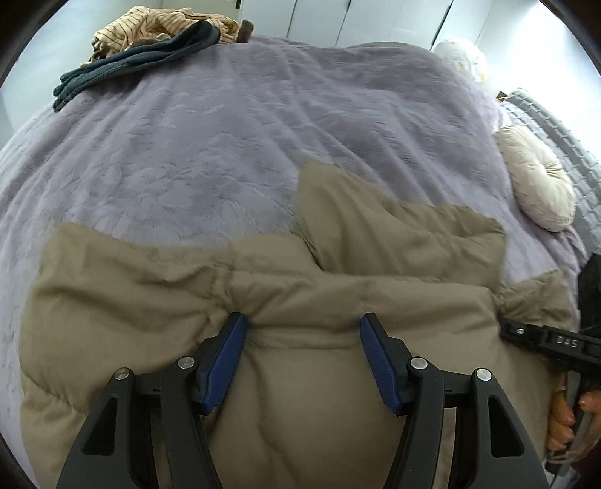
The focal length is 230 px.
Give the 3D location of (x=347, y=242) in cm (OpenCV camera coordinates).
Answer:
(3.1, -0.1, 14.9)

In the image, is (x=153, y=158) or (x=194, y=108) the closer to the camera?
(x=153, y=158)

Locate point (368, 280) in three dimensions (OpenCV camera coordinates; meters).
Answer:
(0.037, 0.019, 0.122)

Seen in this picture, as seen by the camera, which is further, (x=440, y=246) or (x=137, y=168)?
(x=137, y=168)

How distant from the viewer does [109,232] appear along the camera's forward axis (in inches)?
5.99

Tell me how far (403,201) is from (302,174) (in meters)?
0.151

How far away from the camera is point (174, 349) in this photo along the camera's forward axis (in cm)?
9.4

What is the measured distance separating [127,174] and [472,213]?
15.00 inches

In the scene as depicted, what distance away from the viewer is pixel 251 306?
11.2cm

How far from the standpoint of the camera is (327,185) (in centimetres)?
16.4

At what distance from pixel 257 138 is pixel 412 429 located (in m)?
0.298

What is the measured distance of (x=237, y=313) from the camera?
105 millimetres

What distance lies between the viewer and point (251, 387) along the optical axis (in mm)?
94

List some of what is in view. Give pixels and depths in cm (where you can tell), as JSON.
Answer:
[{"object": "tan puffer jacket", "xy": [149, 286], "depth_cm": 10.5}, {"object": "purple bedspread", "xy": [225, 150], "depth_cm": 23.6}, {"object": "round cream cushion", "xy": [534, 180]}]

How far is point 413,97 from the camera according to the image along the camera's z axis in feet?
1.290

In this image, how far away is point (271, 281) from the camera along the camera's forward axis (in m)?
0.116

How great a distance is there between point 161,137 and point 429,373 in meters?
0.322

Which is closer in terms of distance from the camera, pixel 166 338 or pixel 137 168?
pixel 166 338
